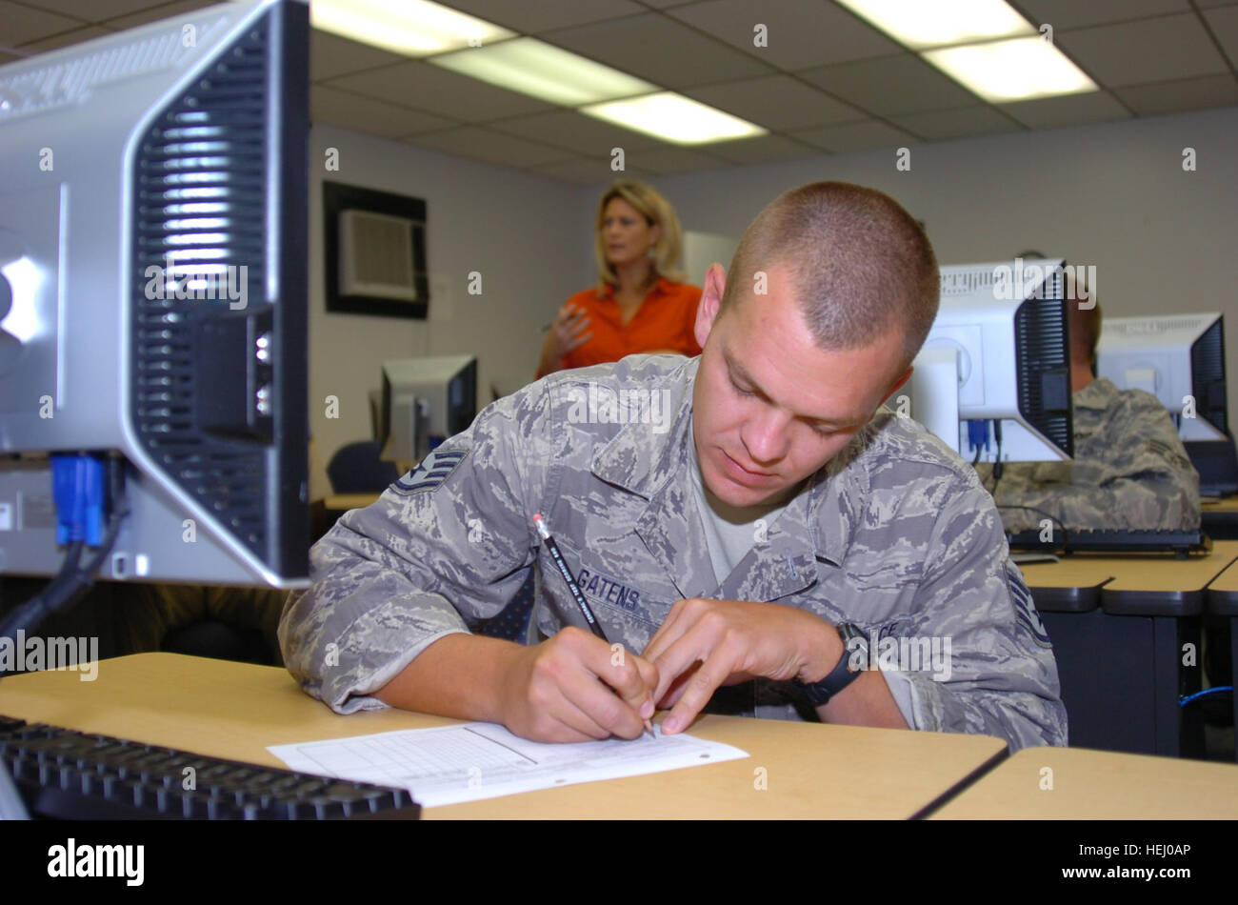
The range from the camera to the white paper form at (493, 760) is 121.0 cm.
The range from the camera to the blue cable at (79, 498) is 105.3 cm.
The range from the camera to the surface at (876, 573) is 148.2 cm.
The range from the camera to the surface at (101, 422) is 103.5 cm.
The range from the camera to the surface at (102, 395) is 103.4 cm.
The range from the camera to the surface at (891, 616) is 148.2 cm.
